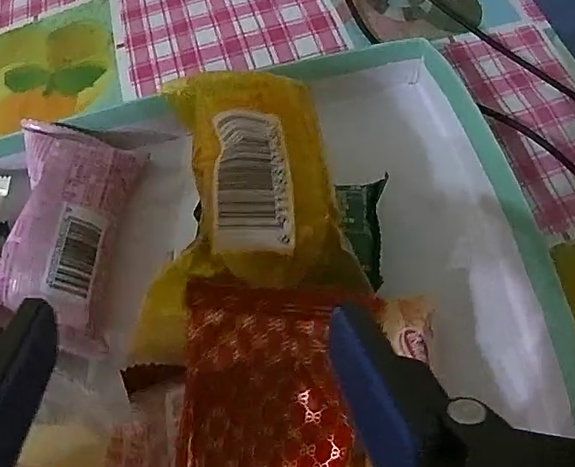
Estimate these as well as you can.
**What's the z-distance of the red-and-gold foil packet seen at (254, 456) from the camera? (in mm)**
150 millimetres.

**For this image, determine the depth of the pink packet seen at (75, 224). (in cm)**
20.4 centimetres.

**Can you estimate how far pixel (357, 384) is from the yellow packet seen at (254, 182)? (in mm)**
78 millimetres.

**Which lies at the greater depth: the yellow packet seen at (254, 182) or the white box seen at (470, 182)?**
The white box.

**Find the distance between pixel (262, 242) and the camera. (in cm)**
15.7 centimetres.

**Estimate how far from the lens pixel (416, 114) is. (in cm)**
25.5 centimetres.

